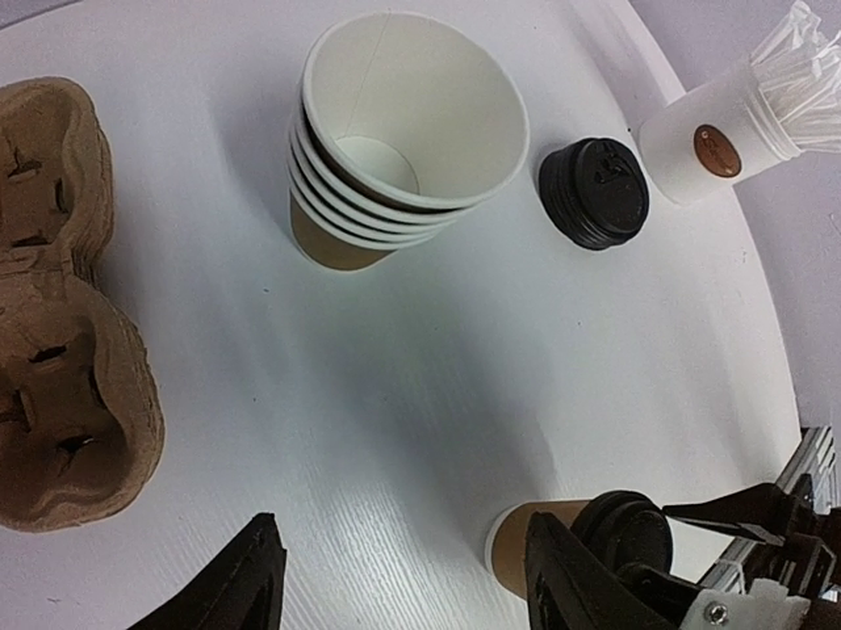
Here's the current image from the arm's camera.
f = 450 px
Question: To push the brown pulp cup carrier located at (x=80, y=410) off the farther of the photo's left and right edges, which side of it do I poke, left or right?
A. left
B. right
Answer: A. left

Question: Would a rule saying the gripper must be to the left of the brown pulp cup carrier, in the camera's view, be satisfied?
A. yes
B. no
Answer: B. no

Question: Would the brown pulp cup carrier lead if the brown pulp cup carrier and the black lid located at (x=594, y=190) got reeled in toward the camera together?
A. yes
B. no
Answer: A. yes

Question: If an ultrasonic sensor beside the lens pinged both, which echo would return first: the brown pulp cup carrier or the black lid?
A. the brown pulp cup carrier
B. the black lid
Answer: A. the brown pulp cup carrier

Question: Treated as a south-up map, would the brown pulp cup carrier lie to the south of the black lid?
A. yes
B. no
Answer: B. no

